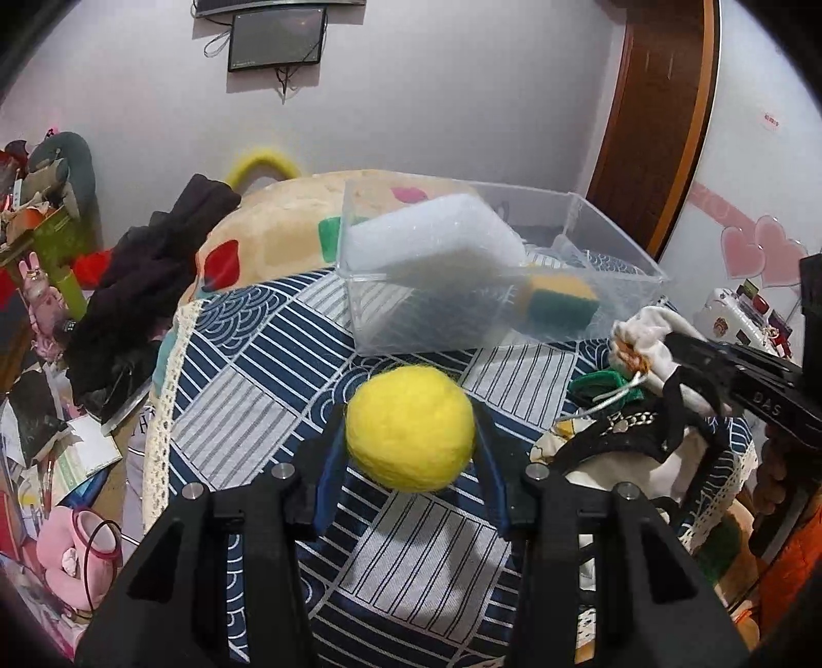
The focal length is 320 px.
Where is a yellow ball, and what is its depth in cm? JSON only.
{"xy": [409, 421], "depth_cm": 9.7}
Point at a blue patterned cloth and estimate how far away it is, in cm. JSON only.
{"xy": [409, 578], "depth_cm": 12.4}
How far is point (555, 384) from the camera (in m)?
0.215
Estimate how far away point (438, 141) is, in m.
1.439
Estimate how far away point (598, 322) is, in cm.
22.7
